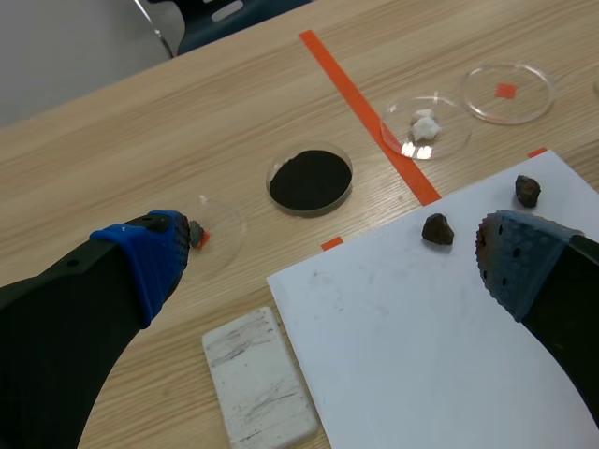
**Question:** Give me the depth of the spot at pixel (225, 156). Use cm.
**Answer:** 42 cm

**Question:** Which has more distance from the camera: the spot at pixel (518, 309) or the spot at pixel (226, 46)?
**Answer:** the spot at pixel (226, 46)

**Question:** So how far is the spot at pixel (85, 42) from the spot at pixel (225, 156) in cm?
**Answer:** 90 cm

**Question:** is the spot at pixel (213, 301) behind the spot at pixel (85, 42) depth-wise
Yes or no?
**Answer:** no

